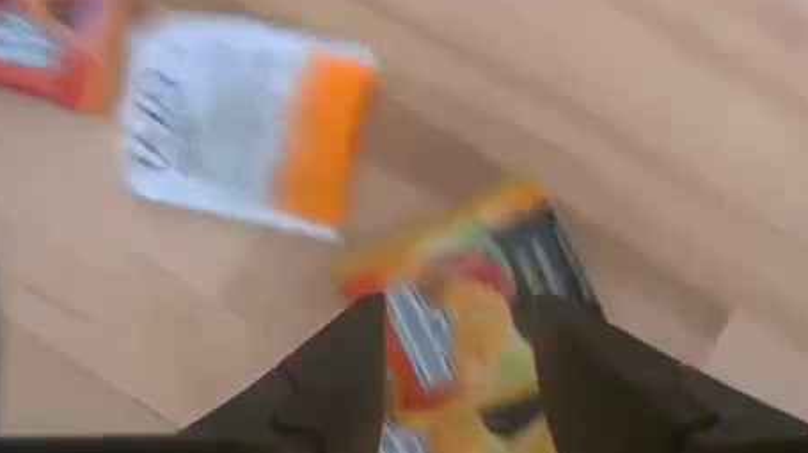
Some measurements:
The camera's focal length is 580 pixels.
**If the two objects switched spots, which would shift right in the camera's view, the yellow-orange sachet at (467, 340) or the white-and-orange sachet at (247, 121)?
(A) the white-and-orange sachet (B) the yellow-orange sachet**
(A) the white-and-orange sachet

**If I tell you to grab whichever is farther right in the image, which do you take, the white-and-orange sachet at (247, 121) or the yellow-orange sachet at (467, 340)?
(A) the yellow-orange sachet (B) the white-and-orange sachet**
(A) the yellow-orange sachet

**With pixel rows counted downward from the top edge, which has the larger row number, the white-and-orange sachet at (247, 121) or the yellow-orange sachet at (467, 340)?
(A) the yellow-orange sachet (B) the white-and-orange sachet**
(A) the yellow-orange sachet

